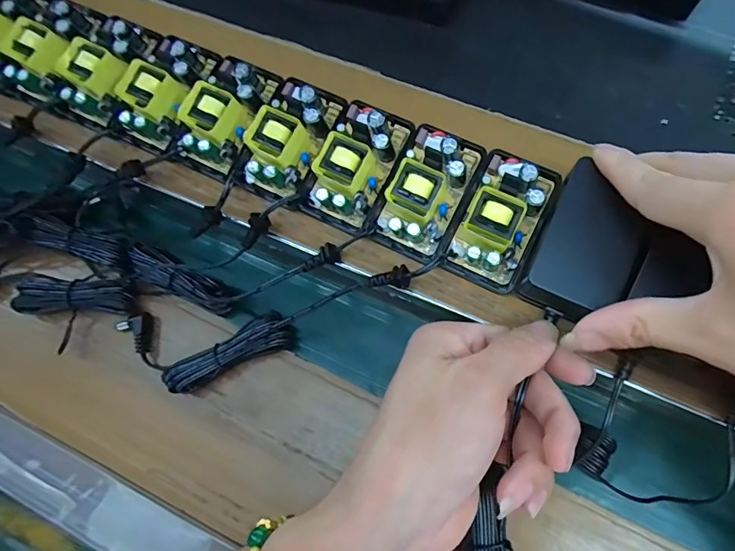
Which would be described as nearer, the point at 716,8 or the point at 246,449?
the point at 246,449

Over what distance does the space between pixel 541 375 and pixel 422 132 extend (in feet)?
0.465

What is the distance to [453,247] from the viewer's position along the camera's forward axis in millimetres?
229

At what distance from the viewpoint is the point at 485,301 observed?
230 mm

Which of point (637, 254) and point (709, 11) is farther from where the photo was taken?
point (709, 11)

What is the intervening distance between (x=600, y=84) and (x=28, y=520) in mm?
1305

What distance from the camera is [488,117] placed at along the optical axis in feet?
0.850

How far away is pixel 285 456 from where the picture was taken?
0.869ft

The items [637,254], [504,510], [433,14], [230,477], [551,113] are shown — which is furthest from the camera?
[433,14]

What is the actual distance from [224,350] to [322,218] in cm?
10.1

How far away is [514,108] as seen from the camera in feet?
1.027

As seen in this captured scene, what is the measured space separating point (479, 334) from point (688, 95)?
0.269 meters

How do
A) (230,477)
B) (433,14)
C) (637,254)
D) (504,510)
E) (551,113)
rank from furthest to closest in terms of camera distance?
(433,14) → (551,113) → (230,477) → (637,254) → (504,510)

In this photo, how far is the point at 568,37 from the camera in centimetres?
33.5

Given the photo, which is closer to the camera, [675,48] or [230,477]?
[230,477]

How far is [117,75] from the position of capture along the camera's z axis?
27.4 cm

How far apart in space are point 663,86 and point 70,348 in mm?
457

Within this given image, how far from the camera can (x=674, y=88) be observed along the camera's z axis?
30.4cm

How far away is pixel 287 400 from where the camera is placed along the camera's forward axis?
0.903ft

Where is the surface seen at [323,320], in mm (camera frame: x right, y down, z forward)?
(-31, 33, 327)

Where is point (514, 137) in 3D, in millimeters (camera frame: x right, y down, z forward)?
(87, -81, 248)

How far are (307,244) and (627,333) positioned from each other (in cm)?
16.7

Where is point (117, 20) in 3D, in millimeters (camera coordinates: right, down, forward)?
(-148, -153, 281)
